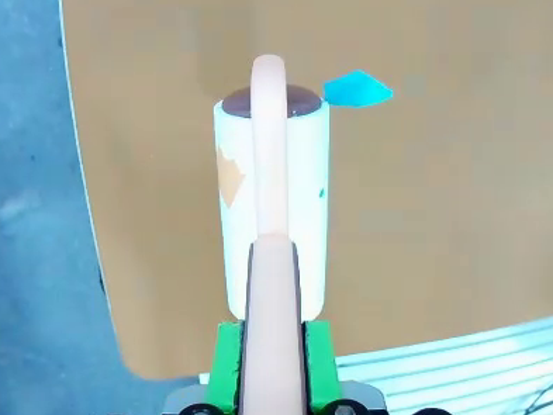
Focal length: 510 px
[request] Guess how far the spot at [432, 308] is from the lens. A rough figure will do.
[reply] Depth: 51 centimetres.
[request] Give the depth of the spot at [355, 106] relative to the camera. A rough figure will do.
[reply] 44 centimetres, roughly.
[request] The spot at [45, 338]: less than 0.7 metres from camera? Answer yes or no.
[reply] No
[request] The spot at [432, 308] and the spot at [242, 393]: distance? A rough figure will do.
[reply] My estimate is 44 centimetres.
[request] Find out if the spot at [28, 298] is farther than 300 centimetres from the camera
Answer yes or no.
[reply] No
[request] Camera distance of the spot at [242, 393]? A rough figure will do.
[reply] Looks like 11 centimetres.
